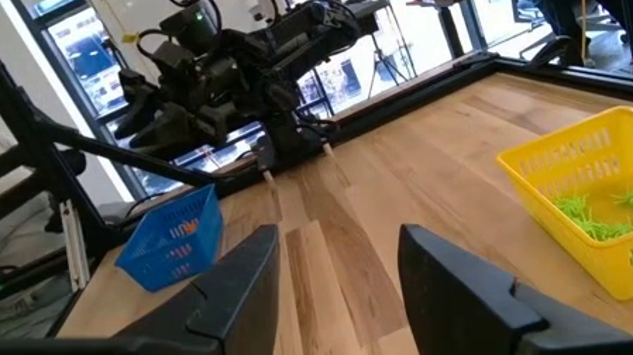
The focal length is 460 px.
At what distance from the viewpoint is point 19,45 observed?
296.6cm

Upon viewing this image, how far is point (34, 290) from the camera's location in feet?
2.592

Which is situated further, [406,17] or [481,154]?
[406,17]

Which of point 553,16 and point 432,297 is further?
point 553,16

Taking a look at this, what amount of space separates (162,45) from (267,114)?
0.205 meters

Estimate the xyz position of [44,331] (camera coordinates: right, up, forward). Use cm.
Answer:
(-36.0, -20.4, 59.7)

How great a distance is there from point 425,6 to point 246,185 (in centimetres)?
218.2

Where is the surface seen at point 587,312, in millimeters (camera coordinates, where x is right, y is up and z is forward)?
(169, -84, 292)

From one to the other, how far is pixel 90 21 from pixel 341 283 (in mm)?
3548

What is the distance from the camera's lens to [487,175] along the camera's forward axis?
0.488 metres

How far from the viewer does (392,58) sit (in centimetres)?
339.9

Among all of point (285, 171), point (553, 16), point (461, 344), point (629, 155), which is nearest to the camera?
point (461, 344)

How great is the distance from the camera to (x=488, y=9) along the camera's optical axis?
3.491m

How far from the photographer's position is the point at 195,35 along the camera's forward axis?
638 mm

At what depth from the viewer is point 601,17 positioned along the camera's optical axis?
298.0 cm

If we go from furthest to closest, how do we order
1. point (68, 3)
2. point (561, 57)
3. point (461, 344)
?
point (68, 3) > point (561, 57) > point (461, 344)

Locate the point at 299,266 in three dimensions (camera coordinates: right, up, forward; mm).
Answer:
(-18, -92, 477)

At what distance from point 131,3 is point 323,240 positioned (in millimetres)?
2959

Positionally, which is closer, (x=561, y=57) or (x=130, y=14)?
(x=561, y=57)

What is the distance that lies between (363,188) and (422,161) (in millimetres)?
81

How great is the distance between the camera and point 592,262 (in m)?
0.288

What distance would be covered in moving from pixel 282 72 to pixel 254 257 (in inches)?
27.07

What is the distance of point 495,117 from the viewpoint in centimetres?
60.6
